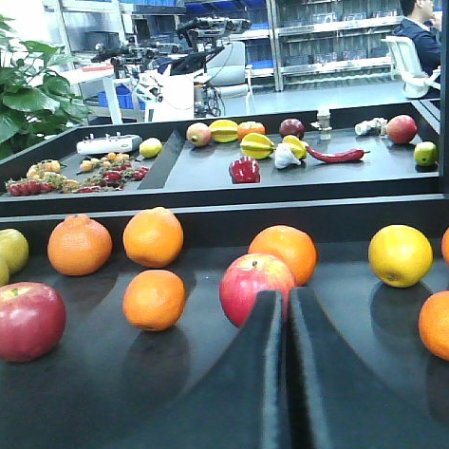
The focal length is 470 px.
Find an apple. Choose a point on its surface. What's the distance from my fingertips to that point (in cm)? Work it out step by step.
Where the fingertips would meet: at (282, 323), depth ≈ 12.0 cm
Apple: at (23, 315), depth ≈ 54.8 cm
Ahead = object depth - fingertip depth = 54.8 - 12.0 = 42.8 cm
Right of the fingertips ≈ -29.9 cm
Down from the fingertips ≈ 9.7 cm
Total distance = √(ahead² + right² + down²) = √(42.8² + (-29.9)² + 9.7²) = 53.1 cm
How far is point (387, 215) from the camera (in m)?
0.781
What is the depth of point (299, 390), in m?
0.087
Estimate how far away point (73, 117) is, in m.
2.471
